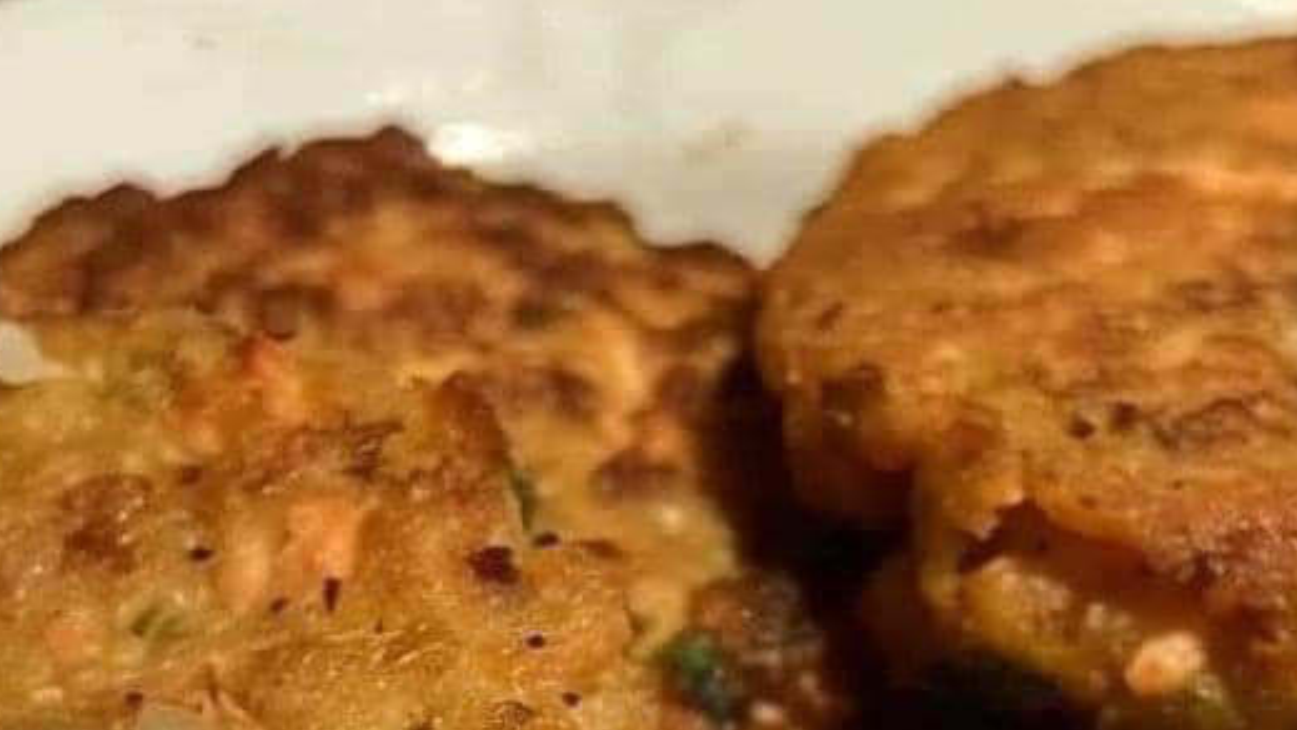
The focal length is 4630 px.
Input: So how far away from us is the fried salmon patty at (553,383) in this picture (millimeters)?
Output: 360 mm
